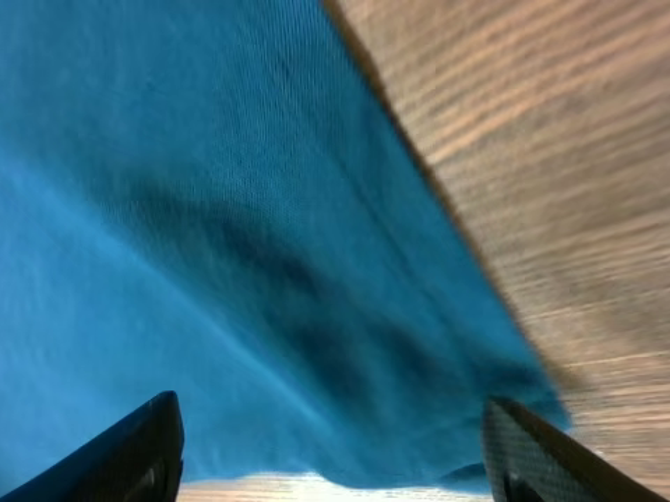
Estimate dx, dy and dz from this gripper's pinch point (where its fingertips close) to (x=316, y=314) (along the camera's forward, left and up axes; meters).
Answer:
(0.051, 0.007, 0.014)

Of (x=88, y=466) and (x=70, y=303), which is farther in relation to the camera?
(x=70, y=303)

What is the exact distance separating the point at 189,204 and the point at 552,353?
0.119 m

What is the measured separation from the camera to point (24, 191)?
0.189 meters

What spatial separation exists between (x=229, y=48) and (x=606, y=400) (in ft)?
0.458

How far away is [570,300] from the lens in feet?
0.371

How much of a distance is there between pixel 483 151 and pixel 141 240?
4.81 inches

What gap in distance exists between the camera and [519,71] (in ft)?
0.326

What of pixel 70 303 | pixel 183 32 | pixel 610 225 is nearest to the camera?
pixel 610 225

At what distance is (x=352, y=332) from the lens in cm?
14.2

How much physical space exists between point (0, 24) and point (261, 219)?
11.8 cm

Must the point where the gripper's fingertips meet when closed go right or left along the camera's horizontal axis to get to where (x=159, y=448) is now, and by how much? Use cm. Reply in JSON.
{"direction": "left", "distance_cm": 3.3}

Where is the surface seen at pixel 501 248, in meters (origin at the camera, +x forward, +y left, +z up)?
(0.116, -0.043, 0.001)

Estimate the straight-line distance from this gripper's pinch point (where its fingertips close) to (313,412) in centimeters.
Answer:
6.8

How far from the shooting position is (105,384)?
0.217 m

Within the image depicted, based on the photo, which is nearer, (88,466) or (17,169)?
(88,466)

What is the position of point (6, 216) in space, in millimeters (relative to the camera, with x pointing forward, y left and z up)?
(203, 147, 15)

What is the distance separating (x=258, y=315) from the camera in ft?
0.507

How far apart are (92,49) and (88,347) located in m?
0.136

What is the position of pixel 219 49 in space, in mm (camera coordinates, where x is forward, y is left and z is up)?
(126, 32, 56)

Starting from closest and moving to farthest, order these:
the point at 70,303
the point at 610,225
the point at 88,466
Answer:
the point at 88,466 < the point at 610,225 < the point at 70,303

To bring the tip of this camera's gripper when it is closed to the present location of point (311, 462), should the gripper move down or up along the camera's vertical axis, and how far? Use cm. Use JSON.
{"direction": "down", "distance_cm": 4.5}

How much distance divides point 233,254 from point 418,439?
0.085 meters

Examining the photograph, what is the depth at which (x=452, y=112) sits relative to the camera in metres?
0.109

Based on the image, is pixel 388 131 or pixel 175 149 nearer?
pixel 388 131

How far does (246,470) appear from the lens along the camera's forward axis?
7.62 inches

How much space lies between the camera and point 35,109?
167 millimetres
